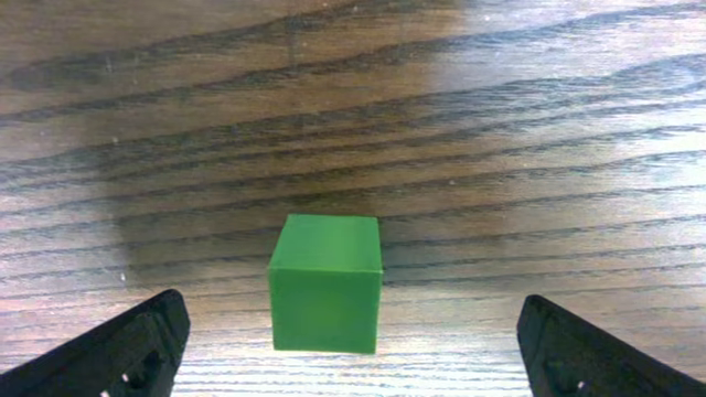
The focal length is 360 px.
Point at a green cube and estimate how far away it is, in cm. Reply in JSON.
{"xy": [324, 264], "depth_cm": 8.3}
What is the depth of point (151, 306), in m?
0.084
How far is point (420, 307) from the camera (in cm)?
11.8
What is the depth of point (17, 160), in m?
0.097
